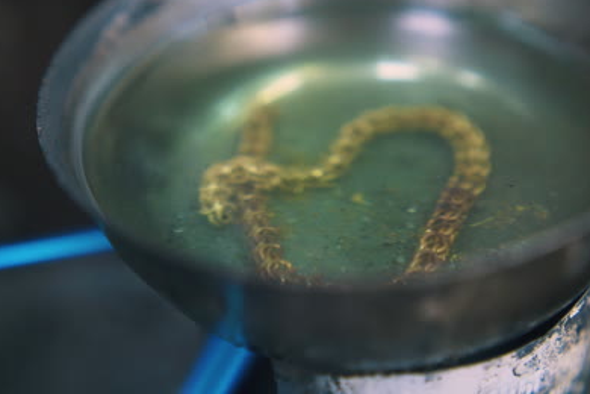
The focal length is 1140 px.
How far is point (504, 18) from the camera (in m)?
0.259
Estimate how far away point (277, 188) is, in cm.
22.4
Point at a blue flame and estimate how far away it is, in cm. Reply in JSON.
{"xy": [18, 255], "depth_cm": 29.2}
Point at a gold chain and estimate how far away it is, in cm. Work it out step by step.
Position in the image: (263, 176)
Opposite edges: (200, 194), (490, 167)
Apparent span = √((490 - 200)² + (194 - 167)²) = 291 px
True span ≈ 5.8 cm
Depth = focal length × true span / apparent span = 1140 × 5.8 / 291 = 22.7 cm
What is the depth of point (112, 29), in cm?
23.2
